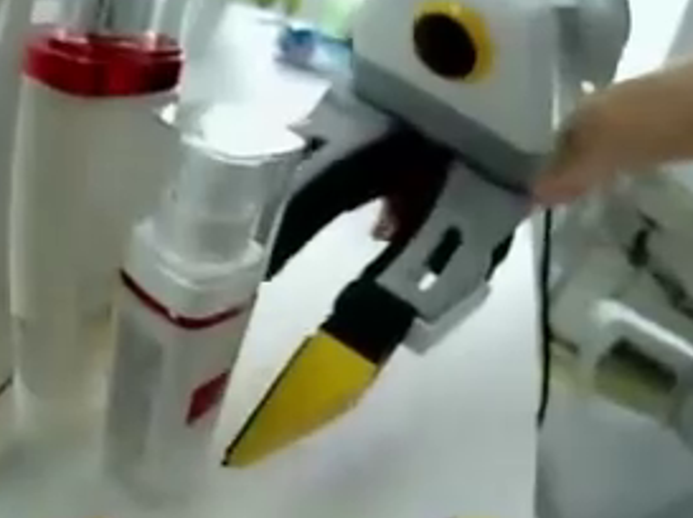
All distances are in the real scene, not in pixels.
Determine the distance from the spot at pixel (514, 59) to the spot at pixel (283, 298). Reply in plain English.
The spot at pixel (283, 298) lies at a distance from the spot at pixel (514, 59) of about 18.2cm.
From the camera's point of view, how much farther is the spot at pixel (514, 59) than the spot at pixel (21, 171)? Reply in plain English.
In this image, the spot at pixel (514, 59) is behind the spot at pixel (21, 171) by roughly 3.4cm.
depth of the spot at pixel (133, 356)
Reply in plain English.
The spot at pixel (133, 356) sits 12.3cm from the camera.
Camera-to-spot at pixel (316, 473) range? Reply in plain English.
Along the camera's viewing axis, the spot at pixel (316, 473) is 19.4cm out.
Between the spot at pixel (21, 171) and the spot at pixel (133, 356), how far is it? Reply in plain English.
The actual distance between the spot at pixel (133, 356) and the spot at pixel (21, 171) is close to 5.4cm.
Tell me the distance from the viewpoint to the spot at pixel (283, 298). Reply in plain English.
The z-distance from the camera to the spot at pixel (283, 298) is 28.5cm.
